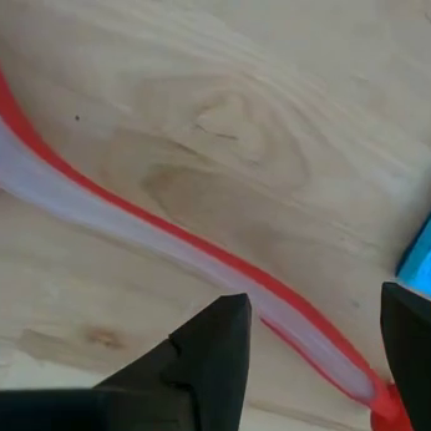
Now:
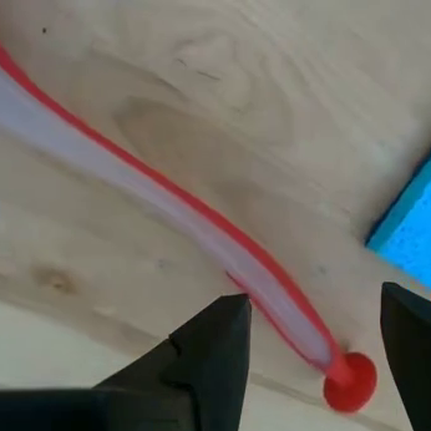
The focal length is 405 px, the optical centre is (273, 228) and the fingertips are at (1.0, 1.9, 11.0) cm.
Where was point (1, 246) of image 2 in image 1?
[54, 312]
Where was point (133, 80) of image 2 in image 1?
[157, 149]
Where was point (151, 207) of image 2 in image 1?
[184, 264]
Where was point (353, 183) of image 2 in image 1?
[375, 217]
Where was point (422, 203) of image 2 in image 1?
out of view
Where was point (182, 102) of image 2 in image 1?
[203, 163]
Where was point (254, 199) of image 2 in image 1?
[278, 243]
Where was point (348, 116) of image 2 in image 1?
[362, 154]
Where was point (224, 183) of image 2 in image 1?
[248, 232]
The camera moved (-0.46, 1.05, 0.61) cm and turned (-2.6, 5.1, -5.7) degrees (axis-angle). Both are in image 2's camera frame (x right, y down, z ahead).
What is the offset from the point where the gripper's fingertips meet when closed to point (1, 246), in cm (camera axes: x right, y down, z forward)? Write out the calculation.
Same point in image 1: (54, 312)
Lens distortion: small
Without the rotation = (54, 312) rotated by (2.6, -5.1, 5.7) degrees = (0, 272)
Parallax in y = 272 - 246 = 26 px
Pixels from centre = 272 - 228 = 44 px
Depth = (focal length * move down - pixels from centre * move ahead) / parallax = (405 * 1.05 - 44 * 0.61) / 26 = (425.25 - 26.84) / 26 = 398.41 / 26 = 15.3 cm
Right of the camera = (x - centre x) * depth / focal length = (1 - 273) * 15.3 / 405 = -10.3 cm
Down from the camera = (y - centre y) * depth / focal length = (246 - 228) * 15.3 / 405 = 0.7 cm
Offset = (right, down, depth) - fingertips = (-10.3, 0.7, 15.3) - (1.0, 1.9, 11.0) = (-11.3, -1.2, 4.3) cm
Between the fingers? no
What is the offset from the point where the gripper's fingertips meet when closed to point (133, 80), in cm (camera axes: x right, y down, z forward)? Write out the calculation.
Same point in image 1: (157, 149)
Lens distortion: small
Without the rotation = (157, 149) rotated by (2.6, -5.1, 5.7) degrees = (125, 114)
Parallax in y = 114 - 80 = 34 px
Pixels from centre = 114 - 228 = -114 px
Depth = (focal length * move down - pixels from centre * move ahead) / parallax = (405 * 1.05 - (-114) * 0.61) / 34 = (425.25 - (-69.54)) / 34 = 494.79 / 34 = 14.6 cm
Right of the camera = (x - centre x) * depth / focal length = (133 - 273) * 14.6 / 405 = -5.0 cm
Down from the camera = (y - centre y) * depth / focal length = (80 - 228) * 14.6 / 405 = -5.3 cm
Offset = (right, down, depth) - fingertips = (-5.0, -5.3, 14.6) - (1.0, 1.9, 11.0) = (-6.0, -7.2, 3.6) cm
Between the fingers? no
